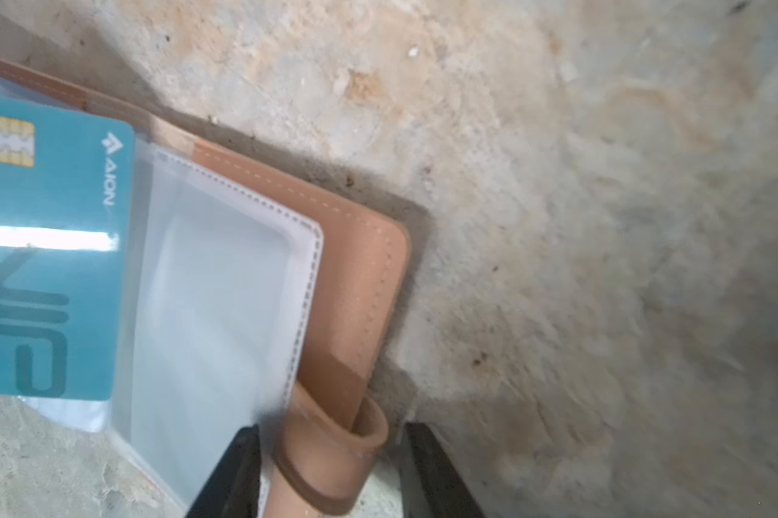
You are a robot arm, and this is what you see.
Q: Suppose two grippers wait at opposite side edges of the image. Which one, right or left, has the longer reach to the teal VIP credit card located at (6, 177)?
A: right
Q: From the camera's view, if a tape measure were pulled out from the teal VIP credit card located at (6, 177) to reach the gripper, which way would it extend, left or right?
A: right
